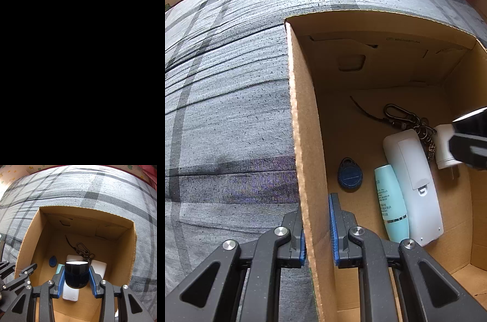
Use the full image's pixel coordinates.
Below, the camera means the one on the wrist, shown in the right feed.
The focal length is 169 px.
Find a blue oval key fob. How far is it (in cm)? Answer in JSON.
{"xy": [350, 175], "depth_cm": 17.6}
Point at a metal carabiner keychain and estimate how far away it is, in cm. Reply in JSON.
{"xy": [400, 118], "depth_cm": 18.6}
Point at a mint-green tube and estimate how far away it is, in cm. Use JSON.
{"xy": [391, 203], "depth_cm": 15.1}
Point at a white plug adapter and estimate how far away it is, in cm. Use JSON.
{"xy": [443, 146], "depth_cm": 15.6}
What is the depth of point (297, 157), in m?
0.076
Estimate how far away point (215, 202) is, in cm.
18.4
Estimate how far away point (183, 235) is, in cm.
17.4
